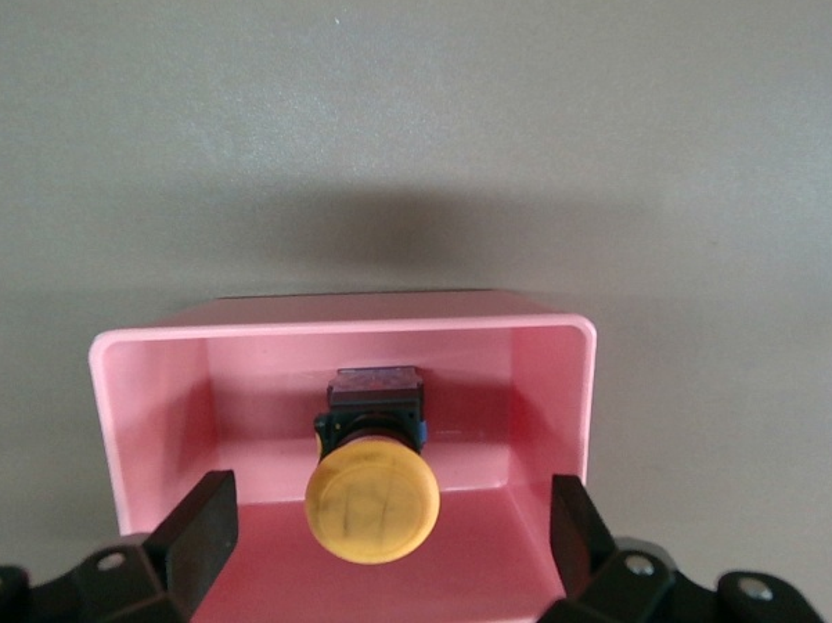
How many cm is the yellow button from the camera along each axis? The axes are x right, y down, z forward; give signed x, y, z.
-1.7, 5.5, 14.8
